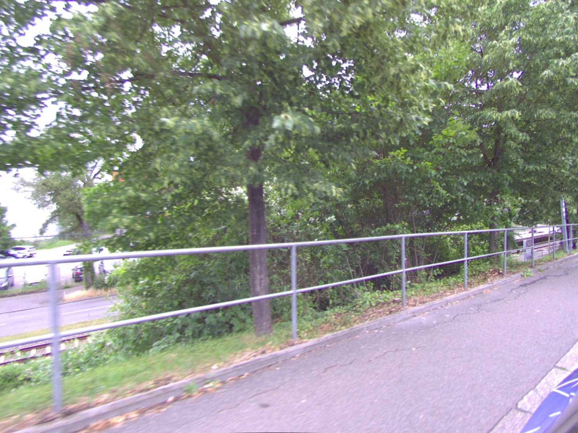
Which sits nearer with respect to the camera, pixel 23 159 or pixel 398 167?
pixel 23 159

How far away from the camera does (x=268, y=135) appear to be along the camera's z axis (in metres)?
3.24

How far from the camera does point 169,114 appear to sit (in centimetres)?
354

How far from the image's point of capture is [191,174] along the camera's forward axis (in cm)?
368

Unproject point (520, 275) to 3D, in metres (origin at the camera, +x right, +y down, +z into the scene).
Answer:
(4.79, 1.18, 7.63)

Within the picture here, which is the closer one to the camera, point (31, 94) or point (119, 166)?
point (31, 94)

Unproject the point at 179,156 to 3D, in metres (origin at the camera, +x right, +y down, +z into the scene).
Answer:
(-0.99, -0.53, 3.21)

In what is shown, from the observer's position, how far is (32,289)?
30277 mm

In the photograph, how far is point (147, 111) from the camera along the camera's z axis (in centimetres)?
376

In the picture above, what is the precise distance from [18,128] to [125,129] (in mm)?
1323

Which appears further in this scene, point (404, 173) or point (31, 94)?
point (404, 173)

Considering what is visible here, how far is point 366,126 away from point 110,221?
2.84m

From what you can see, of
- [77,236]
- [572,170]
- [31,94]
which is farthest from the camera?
[77,236]

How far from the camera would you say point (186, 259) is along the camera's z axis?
22.8 feet

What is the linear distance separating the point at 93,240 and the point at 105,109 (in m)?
1.66

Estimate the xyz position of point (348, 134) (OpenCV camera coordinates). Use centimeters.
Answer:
(63, -83, 381)

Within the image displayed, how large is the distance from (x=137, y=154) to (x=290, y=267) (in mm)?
4450

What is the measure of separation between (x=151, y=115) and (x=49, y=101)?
1.06 metres

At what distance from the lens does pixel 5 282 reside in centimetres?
2919

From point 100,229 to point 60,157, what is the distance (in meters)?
1.18

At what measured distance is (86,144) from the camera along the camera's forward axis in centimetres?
412

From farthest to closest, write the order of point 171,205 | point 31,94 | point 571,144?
1. point 571,144
2. point 171,205
3. point 31,94

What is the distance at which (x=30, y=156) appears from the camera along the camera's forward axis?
170 inches
